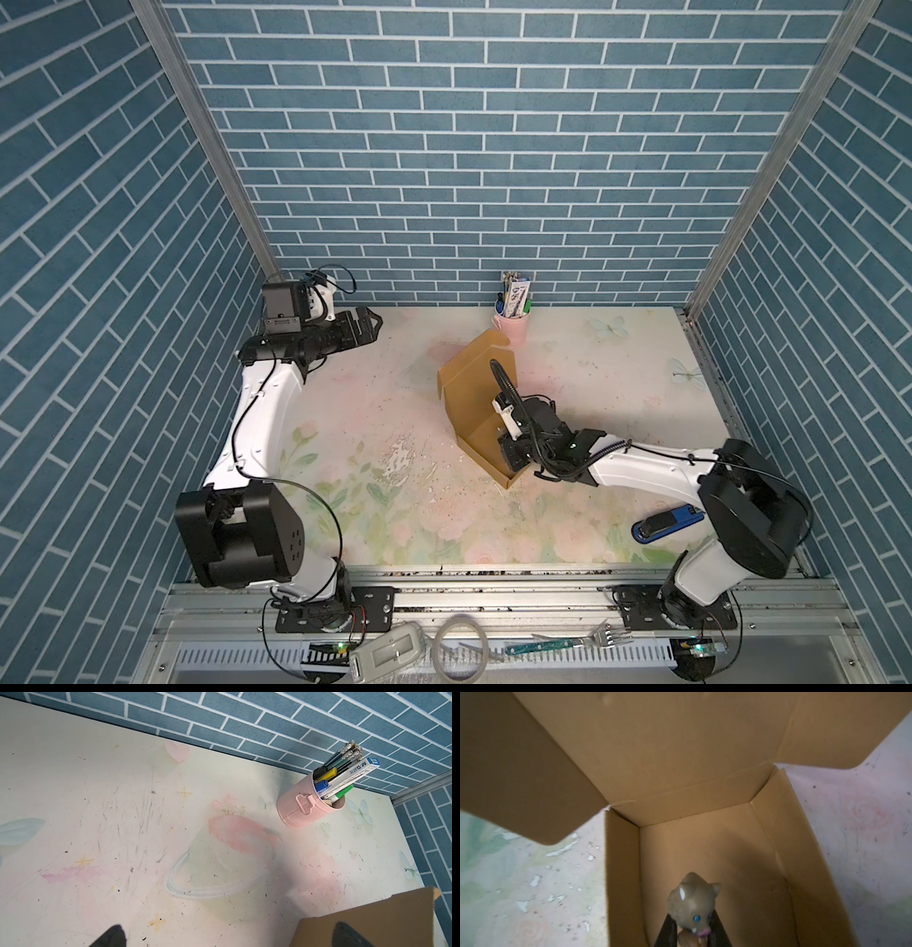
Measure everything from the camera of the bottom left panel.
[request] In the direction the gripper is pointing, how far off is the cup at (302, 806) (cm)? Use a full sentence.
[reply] Projected onto the approach axis, the distance from the fingertips to the cup at (302, 806) comes to 35.2 cm.
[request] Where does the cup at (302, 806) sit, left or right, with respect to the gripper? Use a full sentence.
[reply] To bring the tool in line with the cup at (302, 806), nudge it right.
